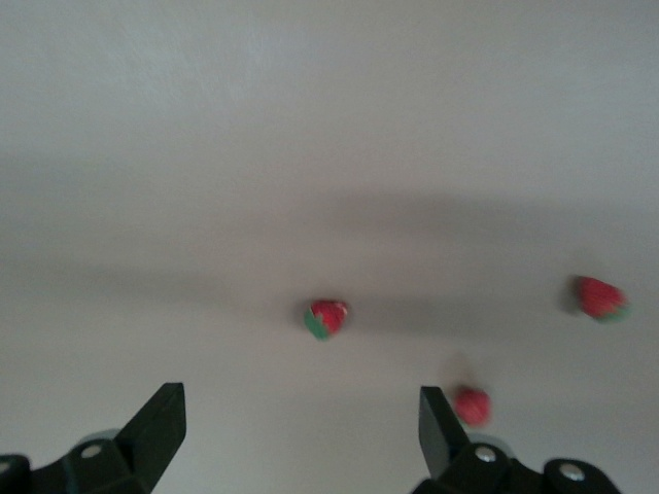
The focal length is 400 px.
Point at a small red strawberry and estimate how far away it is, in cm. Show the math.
Pixel: (602, 301)
Endpoints: (592, 317), (608, 284)
Span in the image = √((608 − 592)² + (317 − 284)²) = 37 px
True span ≈ 3.0 cm
Depth = focal length × true span ÷ span in the image = 400 × 3.0 ÷ 37 = 32.4 cm
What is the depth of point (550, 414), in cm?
38.6
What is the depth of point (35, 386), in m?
0.374
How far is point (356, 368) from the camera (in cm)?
37.0
